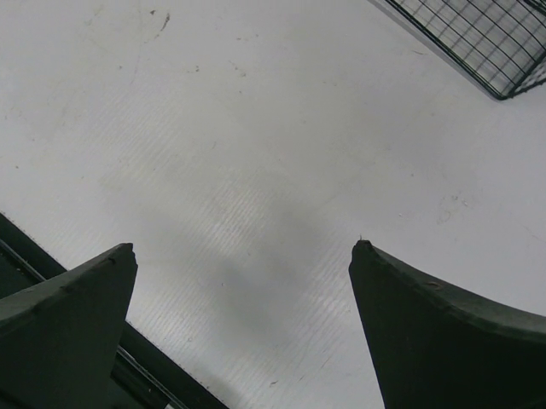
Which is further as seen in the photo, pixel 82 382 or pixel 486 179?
pixel 486 179

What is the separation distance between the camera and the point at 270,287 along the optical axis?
1.030 feet

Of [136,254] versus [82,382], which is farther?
[136,254]

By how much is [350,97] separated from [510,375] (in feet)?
0.98

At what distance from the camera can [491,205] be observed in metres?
0.33

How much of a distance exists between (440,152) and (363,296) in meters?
0.24

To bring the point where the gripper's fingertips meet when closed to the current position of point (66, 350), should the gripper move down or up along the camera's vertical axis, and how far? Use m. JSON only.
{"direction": "down", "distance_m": 0.018}

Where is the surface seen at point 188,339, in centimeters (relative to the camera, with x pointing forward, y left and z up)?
(30.8, 7.2, -11.5)

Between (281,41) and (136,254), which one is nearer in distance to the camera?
(136,254)

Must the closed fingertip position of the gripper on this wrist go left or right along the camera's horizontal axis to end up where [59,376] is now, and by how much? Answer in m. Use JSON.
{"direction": "left", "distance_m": 0.039}

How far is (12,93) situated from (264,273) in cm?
28.9

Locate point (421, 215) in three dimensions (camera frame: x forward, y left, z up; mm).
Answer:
(323, -126, -9)

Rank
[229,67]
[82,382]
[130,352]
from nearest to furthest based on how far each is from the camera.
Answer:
[82,382] < [130,352] < [229,67]

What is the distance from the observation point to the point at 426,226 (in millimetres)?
322

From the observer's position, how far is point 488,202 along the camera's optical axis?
32.5cm

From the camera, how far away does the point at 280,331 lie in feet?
1.02

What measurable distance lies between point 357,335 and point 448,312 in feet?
0.81

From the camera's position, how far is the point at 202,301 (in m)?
0.31

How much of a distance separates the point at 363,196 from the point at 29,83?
1.064 ft

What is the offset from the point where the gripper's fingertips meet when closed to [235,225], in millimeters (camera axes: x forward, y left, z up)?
(170, 21, 1)

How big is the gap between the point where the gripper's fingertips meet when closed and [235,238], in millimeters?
170

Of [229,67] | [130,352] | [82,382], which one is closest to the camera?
[82,382]

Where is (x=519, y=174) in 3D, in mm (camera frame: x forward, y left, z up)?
(329, -209, 26)

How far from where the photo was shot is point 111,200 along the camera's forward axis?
0.32m

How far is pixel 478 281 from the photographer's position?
1.042ft

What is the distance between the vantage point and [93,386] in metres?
0.10

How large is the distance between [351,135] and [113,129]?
215 millimetres
